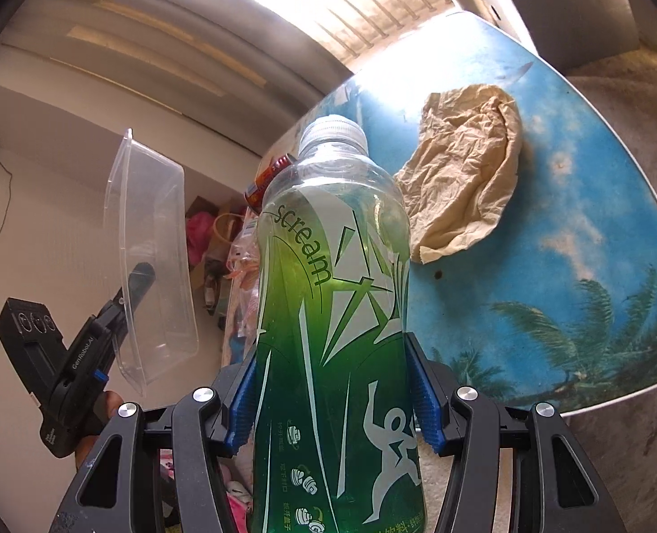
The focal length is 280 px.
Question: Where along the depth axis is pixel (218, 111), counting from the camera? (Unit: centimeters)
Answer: ~117.7 cm

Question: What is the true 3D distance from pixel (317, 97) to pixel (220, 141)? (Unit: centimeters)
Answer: ~57.0 cm

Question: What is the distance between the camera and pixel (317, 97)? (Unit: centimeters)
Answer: ~106.4 cm

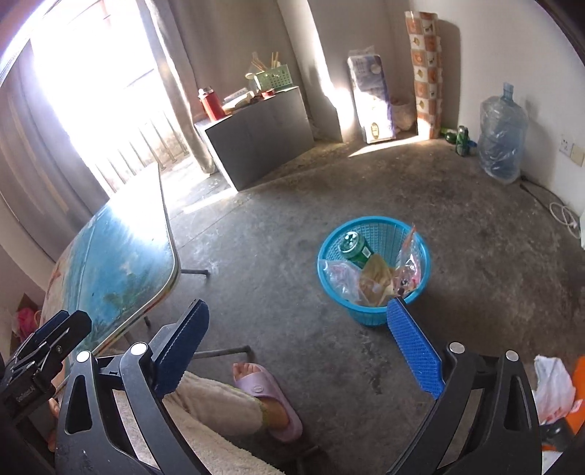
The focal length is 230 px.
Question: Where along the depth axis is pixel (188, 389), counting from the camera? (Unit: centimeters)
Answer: ~28.9 cm

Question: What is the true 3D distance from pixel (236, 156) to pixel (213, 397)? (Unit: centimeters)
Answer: ~103.8 cm

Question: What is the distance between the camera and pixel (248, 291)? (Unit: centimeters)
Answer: ~75.6 cm

